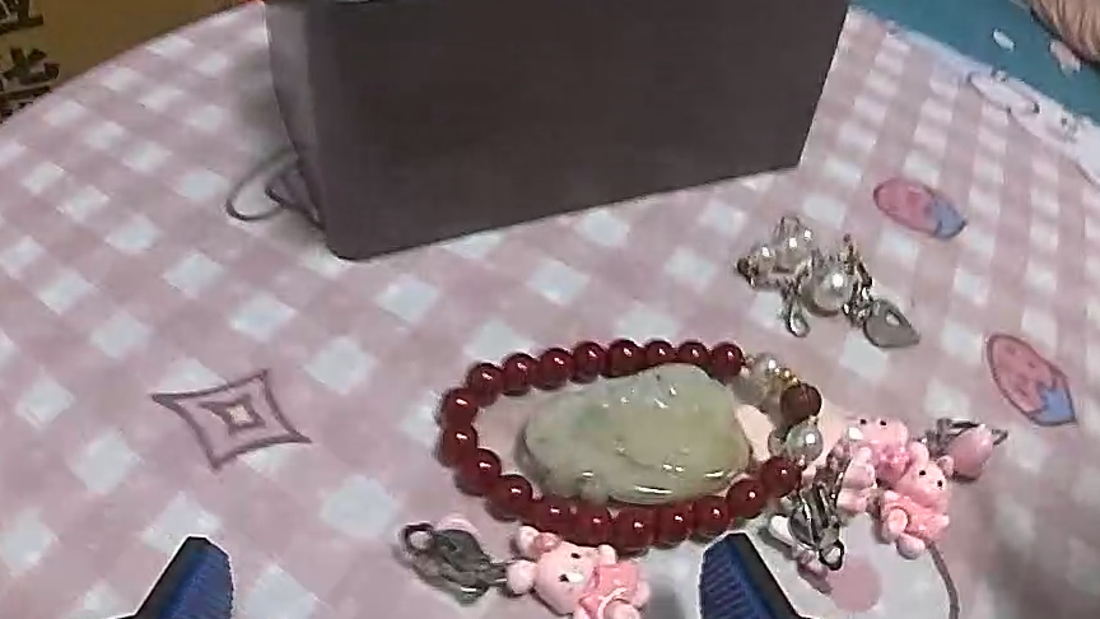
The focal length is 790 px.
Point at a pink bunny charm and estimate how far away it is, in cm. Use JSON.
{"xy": [587, 586], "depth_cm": 13.2}
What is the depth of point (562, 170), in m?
0.19
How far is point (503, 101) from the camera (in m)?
0.17
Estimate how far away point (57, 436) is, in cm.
15.2
